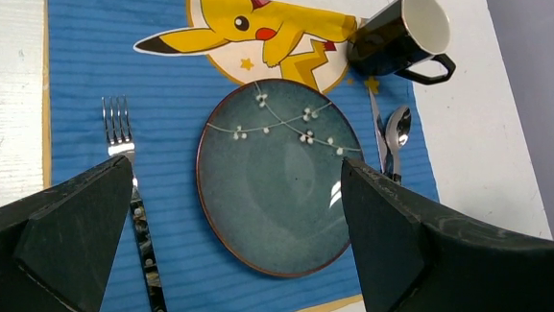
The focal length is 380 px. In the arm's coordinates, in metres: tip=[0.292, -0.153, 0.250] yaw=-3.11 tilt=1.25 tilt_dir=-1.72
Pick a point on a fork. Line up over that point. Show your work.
Fork: pixel (119, 138)
Where the gripper would land: (126, 212)
Error right in the picture ≈ -0.013 m
Error up in the picture ≈ 0.068 m
Picture right, in the arm's axes = (cos(yaw), sin(yaw)) = (cos(-3.11), sin(-3.11)) = (-1.000, -0.032)
Picture up, in the arm's axes = (-sin(yaw), cos(yaw)) = (0.032, -1.000)
Move = error right × picture right + error up × picture up = -0.013 × (-1.000, -0.032) + 0.068 × (0.032, -1.000) = (0.015, -0.068) m
Target = tip + move = (0.292, -0.153) + (0.015, -0.068) = (0.307, -0.221) m
Distance to move = √(0.015² + (-0.068)²) = 0.070 m
Lined up before the move (within 0.02 m)? 0.070 ≥ 0.02, so no
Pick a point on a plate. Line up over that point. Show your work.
Plate: pixel (276, 141)
Where the gripper would land: (126, 212)
Error right in the picture ≈ 0.156 m
Error up in the picture ≈ 0.084 m
Picture right, in the arm's axes = (cos(yaw), sin(yaw)) = (cos(-3.11), sin(-3.11)) = (-1.000, -0.032)
Picture up, in the arm's axes = (-sin(yaw), cos(yaw)) = (0.032, -1.000)
Move = error right × picture right + error up × picture up = 0.156 × (-1.000, -0.032) + 0.084 × (0.032, -1.000) = (-0.153, -0.089) m
Target = tip + move = (0.292, -0.153) + (-0.153, -0.089) = (0.139, -0.242) m
Distance to move = √((-0.153)² + (-0.089)²) = 0.177 m
Lined up before the move (within 0.02 m)? 0.177 ≥ 0.02, so no
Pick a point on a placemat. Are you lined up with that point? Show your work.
Placemat: pixel (175, 77)
Where the gripper would land: (126, 212)
Error right in the picture ≈ 0.036 m
Error up in the picture ≈ 0.142 m
Picture right, in the arm's axes = (cos(yaw), sin(yaw)) = (cos(-3.11), sin(-3.11)) = (-1.000, -0.032)
Picture up, in the arm's axes = (-sin(yaw), cos(yaw)) = (0.032, -1.000)
Move = error right × picture right + error up × picture up = 0.036 × (-1.000, -0.032) + 0.142 × (0.032, -1.000) = (-0.031, -0.143) m
Target = tip + move = (0.292, -0.153) + (-0.031, -0.143) = (0.261, -0.296) m
Distance to move = √((-0.031)² + (-0.143)²) = 0.146 m
Lined up (within 0.02 m)? 0.146 ≥ 0.02, so no
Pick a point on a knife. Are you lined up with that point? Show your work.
Knife: pixel (380, 130)
Where the gripper would land: (126, 212)
Error right in the picture ≈ 0.323 m
Error up in the picture ≈ 0.122 m
Picture right, in the arm's axes = (cos(yaw), sin(yaw)) = (cos(-3.11), sin(-3.11)) = (-1.000, -0.032)
Picture up, in the arm's axes = (-sin(yaw), cos(yaw)) = (0.032, -1.000)
Move = error right × picture right + error up × picture up = 0.323 × (-1.000, -0.032) + 0.122 × (0.032, -1.000) = (-0.319, -0.132) m
Target = tip + move = (0.292, -0.153) + (-0.319, -0.132) = (-0.027, -0.285) m
Distance to move = √((-0.319)² + (-0.132)²) = 0.345 m
Lined up (within 0.02 m)? 0.345 ≥ 0.02, so no
